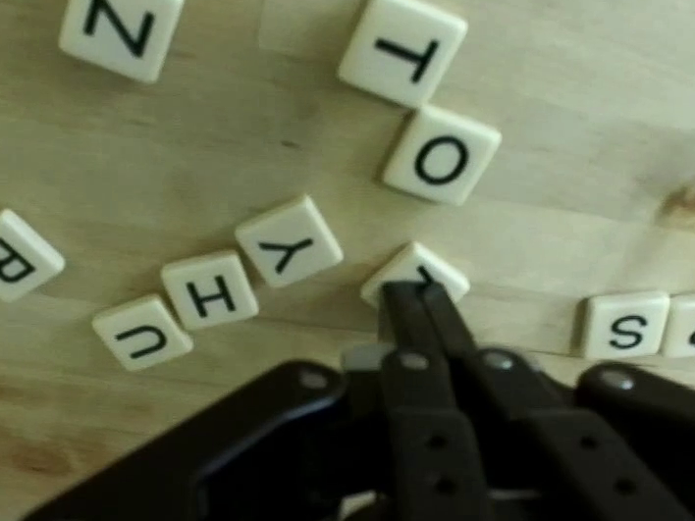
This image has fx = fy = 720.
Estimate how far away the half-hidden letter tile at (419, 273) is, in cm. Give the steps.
Real span ~ 2.0 cm
Opposite edges: (371, 277), (459, 270)
Span in pixels = sqrt((459 - 371)**2 + (277 - 270)**2) = 88 px
Distance = focal length * real span / span in pixels = 720 * 2.0 / 88 = 16.4 cm
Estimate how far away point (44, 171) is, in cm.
15.3
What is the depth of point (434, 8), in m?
0.134
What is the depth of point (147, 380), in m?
0.192
